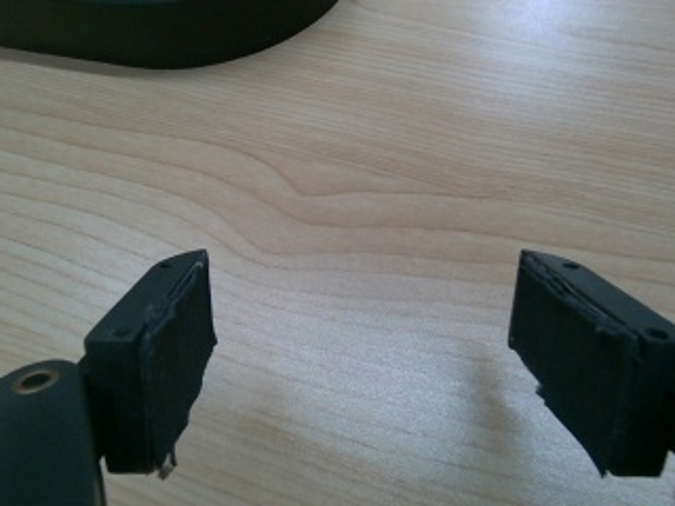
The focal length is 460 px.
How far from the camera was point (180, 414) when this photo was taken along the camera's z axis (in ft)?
0.255

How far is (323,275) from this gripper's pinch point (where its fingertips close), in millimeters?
29

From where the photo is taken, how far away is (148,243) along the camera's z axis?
15.1 cm

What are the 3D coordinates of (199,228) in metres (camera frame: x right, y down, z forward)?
(-0.046, -0.008, 0.152)

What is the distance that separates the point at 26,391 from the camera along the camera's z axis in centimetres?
6.1

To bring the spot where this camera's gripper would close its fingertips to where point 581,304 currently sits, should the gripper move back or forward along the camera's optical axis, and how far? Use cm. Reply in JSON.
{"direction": "back", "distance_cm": 3.5}

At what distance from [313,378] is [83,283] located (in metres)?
0.082

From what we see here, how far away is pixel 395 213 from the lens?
0.149 metres

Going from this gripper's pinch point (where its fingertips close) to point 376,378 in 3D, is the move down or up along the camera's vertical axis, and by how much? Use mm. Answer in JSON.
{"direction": "down", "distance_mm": 27}

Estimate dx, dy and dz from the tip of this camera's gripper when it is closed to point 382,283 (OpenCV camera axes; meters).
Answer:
(0.008, 0.003, 0.025)

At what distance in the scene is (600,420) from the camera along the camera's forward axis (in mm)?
73

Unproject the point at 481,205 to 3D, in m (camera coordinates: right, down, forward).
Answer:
(0.046, -0.015, 0.148)

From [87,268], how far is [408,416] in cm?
11.1

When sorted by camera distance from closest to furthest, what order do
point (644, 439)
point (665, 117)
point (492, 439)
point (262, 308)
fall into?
1. point (644, 439)
2. point (492, 439)
3. point (262, 308)
4. point (665, 117)

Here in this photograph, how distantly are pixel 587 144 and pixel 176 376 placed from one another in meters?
0.149

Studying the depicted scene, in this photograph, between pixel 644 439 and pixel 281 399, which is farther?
pixel 281 399

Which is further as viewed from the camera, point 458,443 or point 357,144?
point 357,144

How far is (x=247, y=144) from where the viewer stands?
0.170 metres

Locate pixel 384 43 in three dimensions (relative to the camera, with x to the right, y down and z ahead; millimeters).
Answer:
(20, -88, 192)

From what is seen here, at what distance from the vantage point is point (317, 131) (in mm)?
170

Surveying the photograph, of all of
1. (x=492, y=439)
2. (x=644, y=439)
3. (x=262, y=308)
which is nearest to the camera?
(x=644, y=439)

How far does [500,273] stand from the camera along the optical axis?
13.6cm

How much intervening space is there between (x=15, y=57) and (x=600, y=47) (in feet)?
0.841

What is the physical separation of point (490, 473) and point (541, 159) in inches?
3.96

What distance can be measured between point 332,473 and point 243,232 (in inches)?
3.05

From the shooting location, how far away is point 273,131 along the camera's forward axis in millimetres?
172

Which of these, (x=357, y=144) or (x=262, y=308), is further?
(x=357, y=144)
